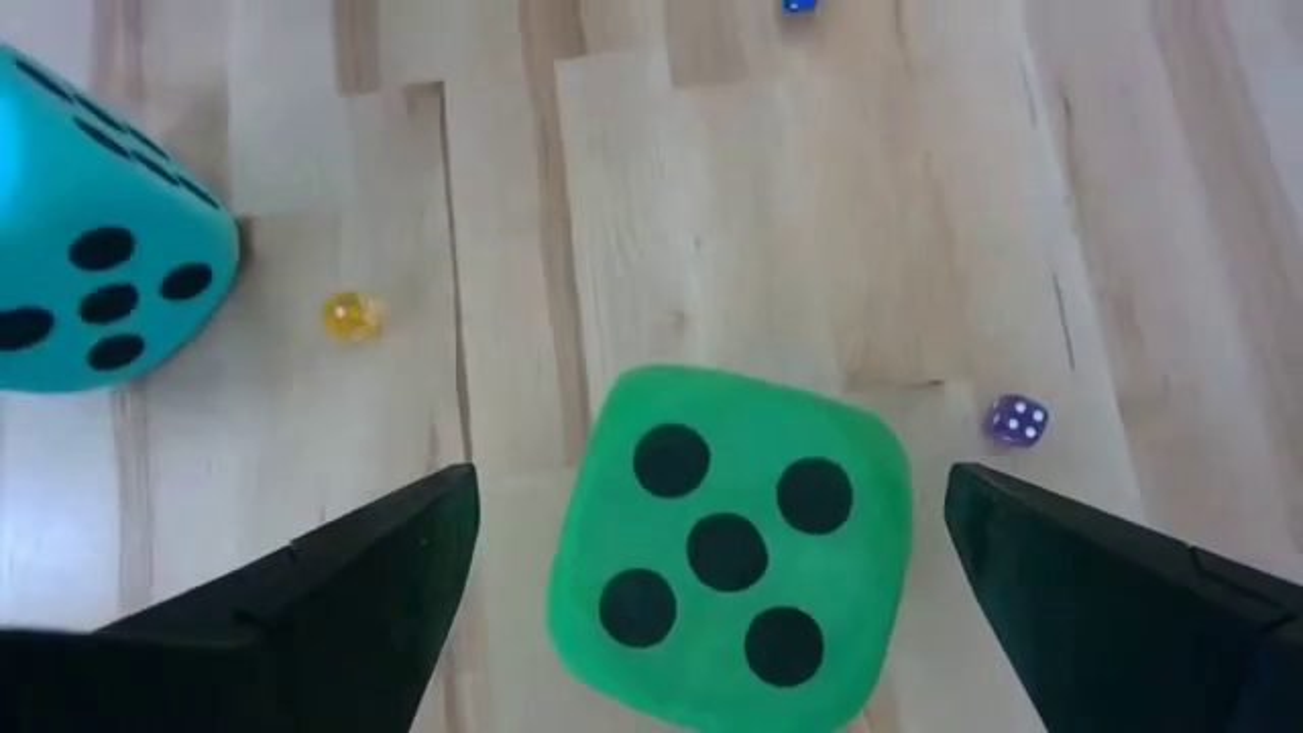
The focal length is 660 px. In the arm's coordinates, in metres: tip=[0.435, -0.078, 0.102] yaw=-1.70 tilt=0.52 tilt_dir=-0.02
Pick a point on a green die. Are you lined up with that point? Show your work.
Green die: at (725, 589)
Spot straight below the gripper: (714, 486)
Error right in the picture ≈ 0.002 m
Error up in the picture ≈ -0.022 m
Picture right, in the arm's axes = (cos(yaw), sin(yaw)) = (cos(-1.70), sin(-1.70)) = (-0.129, -0.992)
Picture up, in the arm's axes = (-sin(yaw), cos(yaw)) = (0.992, -0.129)
Move = error right · picture right + error up · picture up = 0.002 · (-0.129, -0.992) + (-0.022) · (0.992, -0.129) = (-0.022, 0.001) m
New position = tip + move = (0.435, -0.078) + (-0.022, 0.001) = (0.413, -0.077) m
Length of the move = √((-0.022)² + 0.001²) = 0.022 m
Lined up (within 0.02 m)? 0.022 ≥ 0.02, so no
